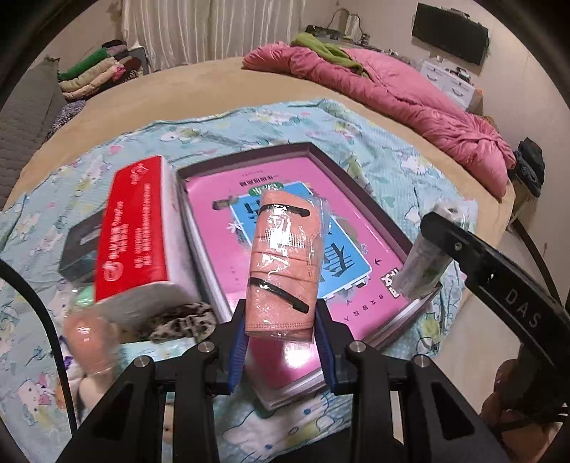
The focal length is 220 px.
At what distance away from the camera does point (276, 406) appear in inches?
5.11

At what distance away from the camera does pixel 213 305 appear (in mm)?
170

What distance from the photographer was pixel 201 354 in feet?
0.23

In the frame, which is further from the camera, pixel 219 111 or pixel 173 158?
pixel 219 111

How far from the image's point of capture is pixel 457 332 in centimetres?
21.7

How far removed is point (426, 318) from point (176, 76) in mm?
1401

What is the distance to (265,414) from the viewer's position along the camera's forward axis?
14.9cm

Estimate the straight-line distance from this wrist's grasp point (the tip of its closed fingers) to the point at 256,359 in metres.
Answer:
0.08

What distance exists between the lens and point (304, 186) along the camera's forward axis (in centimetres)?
31.2

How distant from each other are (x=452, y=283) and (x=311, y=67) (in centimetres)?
93.5

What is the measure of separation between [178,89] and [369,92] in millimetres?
717

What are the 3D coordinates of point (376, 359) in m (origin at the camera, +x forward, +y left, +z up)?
(0.066, -0.033, -0.040)

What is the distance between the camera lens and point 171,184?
8.51 inches

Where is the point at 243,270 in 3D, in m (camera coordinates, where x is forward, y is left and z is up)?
(0.225, 0.041, -0.023)

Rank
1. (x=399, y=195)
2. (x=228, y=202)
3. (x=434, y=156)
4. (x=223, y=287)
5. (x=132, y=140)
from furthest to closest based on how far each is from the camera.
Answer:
(x=434, y=156), (x=132, y=140), (x=399, y=195), (x=228, y=202), (x=223, y=287)

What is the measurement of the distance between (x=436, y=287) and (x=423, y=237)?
128mm

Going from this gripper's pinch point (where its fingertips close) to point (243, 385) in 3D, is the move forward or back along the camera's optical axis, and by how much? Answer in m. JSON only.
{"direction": "forward", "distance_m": 0.035}

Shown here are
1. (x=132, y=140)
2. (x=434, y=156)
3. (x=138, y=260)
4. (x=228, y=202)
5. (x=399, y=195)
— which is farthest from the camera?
(x=434, y=156)

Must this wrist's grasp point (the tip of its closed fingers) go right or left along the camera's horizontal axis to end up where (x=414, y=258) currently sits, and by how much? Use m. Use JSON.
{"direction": "right", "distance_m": 0.093}

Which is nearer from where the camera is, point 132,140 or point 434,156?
point 132,140

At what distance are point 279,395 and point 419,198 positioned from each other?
365 mm

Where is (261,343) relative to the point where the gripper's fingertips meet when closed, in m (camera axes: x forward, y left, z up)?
(0.052, 0.019, -0.049)

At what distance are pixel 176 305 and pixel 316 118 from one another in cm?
52.8

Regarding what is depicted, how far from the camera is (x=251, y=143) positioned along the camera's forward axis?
383mm

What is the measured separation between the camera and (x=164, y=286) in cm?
13.1

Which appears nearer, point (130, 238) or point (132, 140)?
point (130, 238)

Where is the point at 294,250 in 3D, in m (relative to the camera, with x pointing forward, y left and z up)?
(0.120, -0.006, -0.001)
